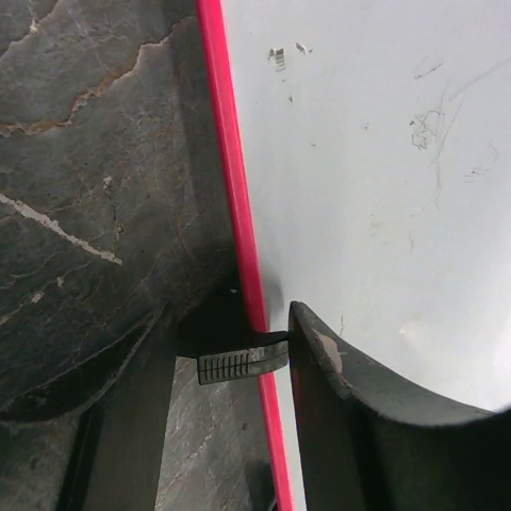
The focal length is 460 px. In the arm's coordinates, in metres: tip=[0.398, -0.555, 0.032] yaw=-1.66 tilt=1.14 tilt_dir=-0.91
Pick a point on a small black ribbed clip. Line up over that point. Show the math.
Small black ribbed clip: pixel (242, 362)
Going straight down, the gripper lands at: (228, 314)
Offset right in the picture ≈ -0.006 m, after correcting for the viewing angle (in raw pixels, the point is right of the landing spot)
Offset up in the picture ≈ -0.012 m
Picture right, in the arm's axes = (cos(yaw), sin(yaw)) = (cos(-1.66), sin(-1.66)) = (-0.089, -0.996)
Picture up, in the arm's axes = (-sin(yaw), cos(yaw)) = (0.996, -0.089)
Move = offset right × picture right + offset up × picture up = -0.006 × (-0.089, -0.996) + (-0.012) × (0.996, -0.089) = (-0.011, 0.007) m
Target = tip + move = (0.398, -0.555) + (-0.011, 0.007) = (0.387, -0.548) m
Distance to move = √((-0.011)² + 0.007²) = 0.013 m
Lined up already (within 0.02 m)? 0.013 < 0.02, so yes
